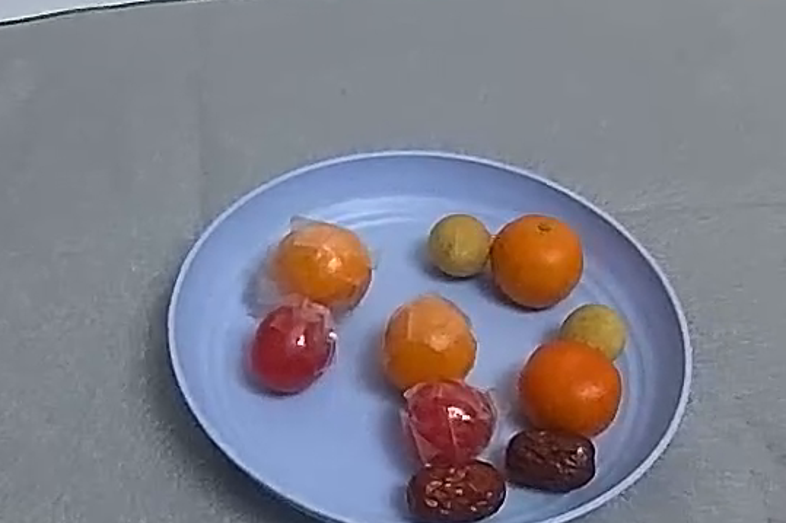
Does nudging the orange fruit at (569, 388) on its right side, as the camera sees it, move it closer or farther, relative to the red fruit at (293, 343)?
Closer.
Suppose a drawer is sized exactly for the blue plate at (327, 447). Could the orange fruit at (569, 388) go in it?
Yes.
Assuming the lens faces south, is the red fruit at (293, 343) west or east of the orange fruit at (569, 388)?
East.
